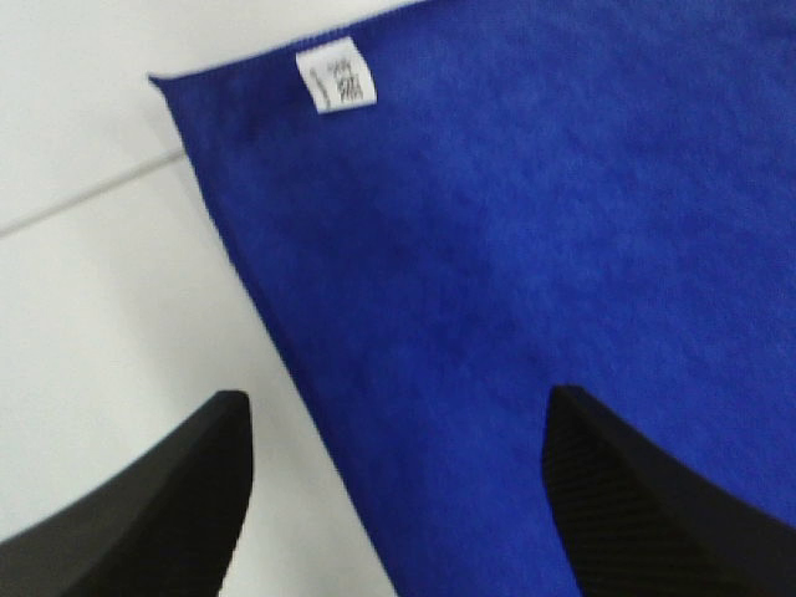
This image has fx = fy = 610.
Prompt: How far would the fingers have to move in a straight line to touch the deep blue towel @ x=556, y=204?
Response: 7.2 inches

